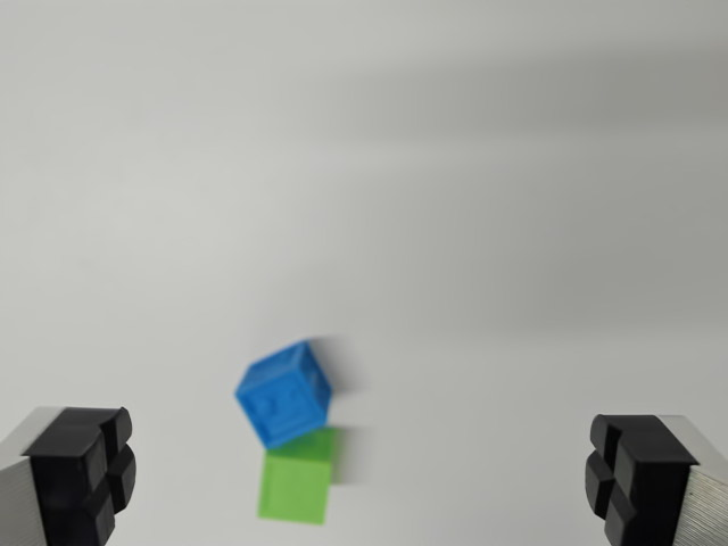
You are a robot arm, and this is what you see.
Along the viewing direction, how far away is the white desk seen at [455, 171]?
about 445 millimetres
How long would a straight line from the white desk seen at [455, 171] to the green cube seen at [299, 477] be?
about 267 millimetres
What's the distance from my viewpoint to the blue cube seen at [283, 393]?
about 437 millimetres
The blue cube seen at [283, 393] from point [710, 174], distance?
about 366 millimetres
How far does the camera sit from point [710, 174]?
about 444 millimetres
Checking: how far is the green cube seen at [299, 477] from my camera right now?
about 451 millimetres
